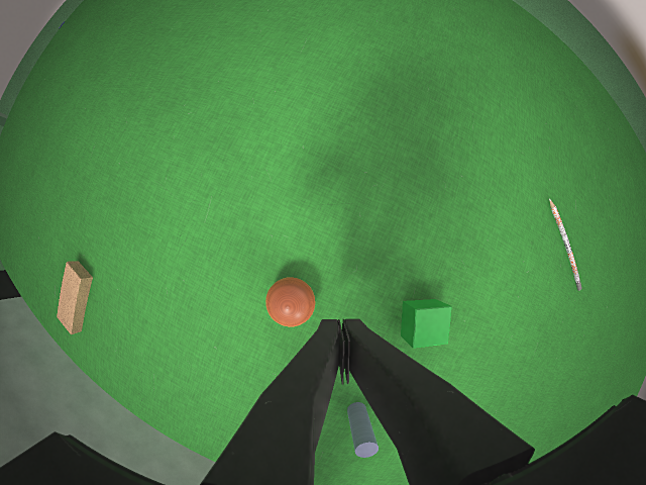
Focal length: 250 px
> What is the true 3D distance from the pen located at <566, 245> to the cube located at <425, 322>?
Just about 0.230 m.
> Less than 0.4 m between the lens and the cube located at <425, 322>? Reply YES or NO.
YES
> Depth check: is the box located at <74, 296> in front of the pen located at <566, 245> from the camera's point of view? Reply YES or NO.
YES
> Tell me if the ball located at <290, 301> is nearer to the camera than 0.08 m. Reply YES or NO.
NO
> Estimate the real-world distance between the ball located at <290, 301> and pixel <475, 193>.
About 0.197 m.
